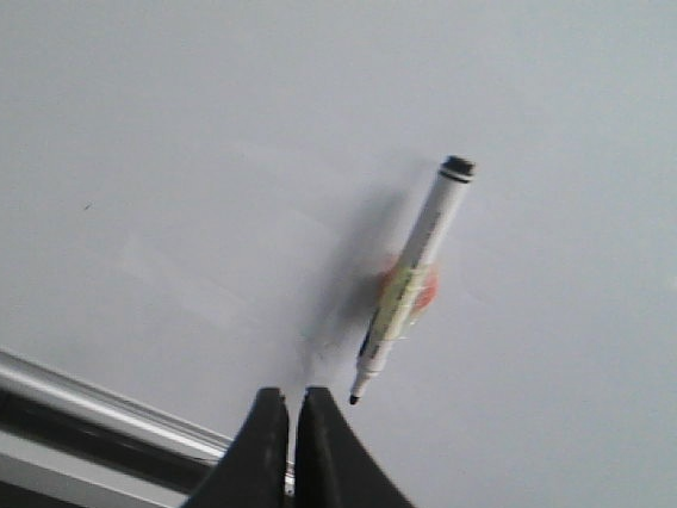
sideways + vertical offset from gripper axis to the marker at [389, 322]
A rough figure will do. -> 5 cm right, 5 cm down
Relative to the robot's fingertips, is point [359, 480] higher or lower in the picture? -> lower
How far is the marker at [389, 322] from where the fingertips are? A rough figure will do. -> about 17 cm
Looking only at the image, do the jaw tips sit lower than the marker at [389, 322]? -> yes
